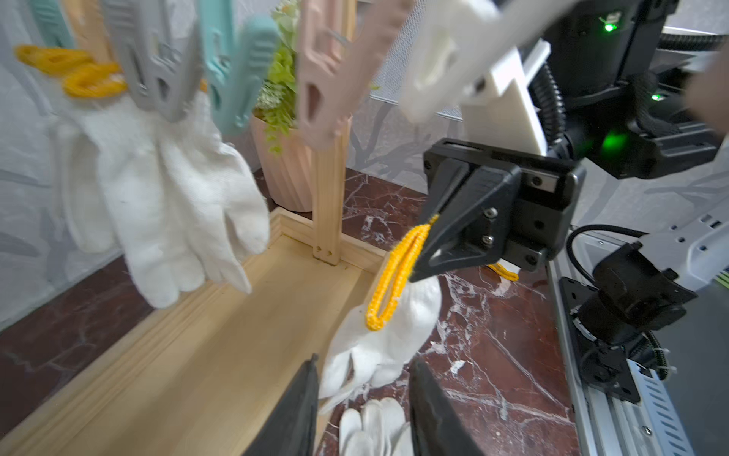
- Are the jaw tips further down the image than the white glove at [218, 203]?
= yes
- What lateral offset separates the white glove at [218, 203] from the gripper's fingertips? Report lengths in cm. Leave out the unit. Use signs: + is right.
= -11.6
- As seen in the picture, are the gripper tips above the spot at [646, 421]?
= yes
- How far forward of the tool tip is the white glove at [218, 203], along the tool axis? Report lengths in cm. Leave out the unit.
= 12.9
